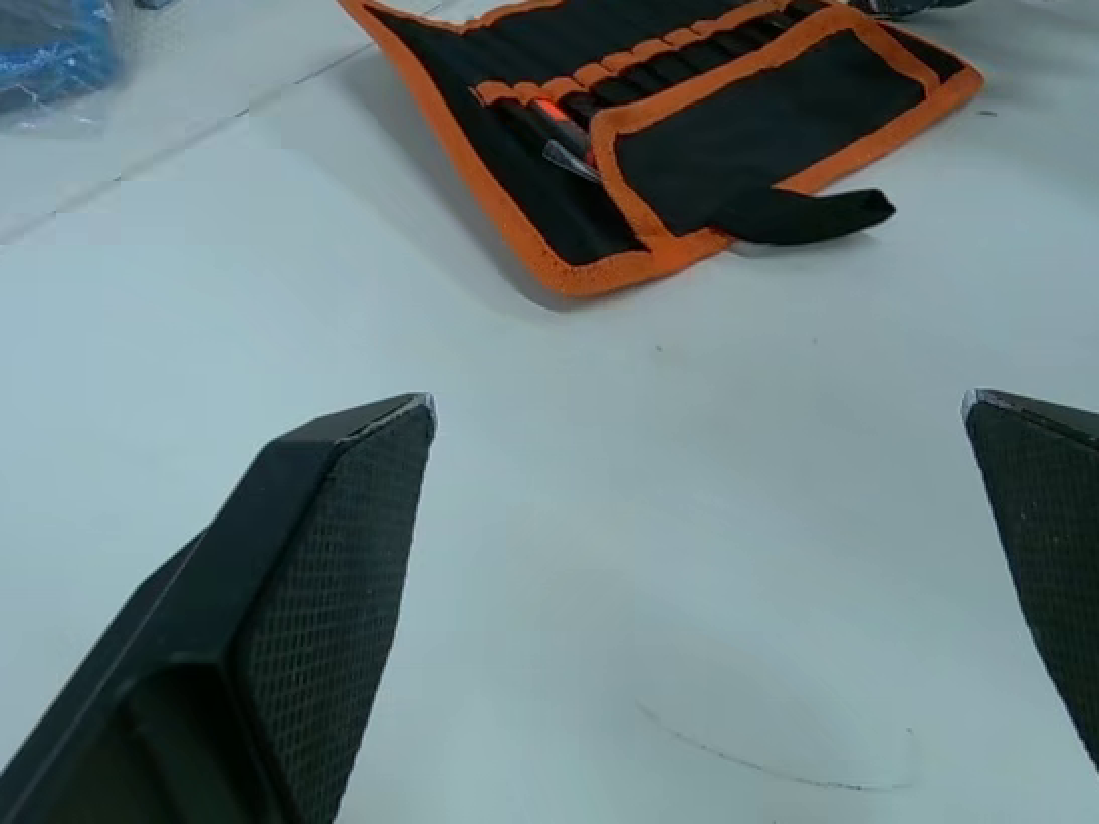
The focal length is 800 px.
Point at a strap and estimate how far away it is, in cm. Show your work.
Position in the image: (804, 214)
Edge pixels: (714, 218), (889, 218)
Size in pixels = 889 - 714 = 175 px
True size ≈ 5.4 cm
Depth = focal length * true size / size in pixels = 800 * 5.4 / 175 = 24.7 cm
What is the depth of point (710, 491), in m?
0.19
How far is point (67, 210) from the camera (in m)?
0.26
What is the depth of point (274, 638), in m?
0.06
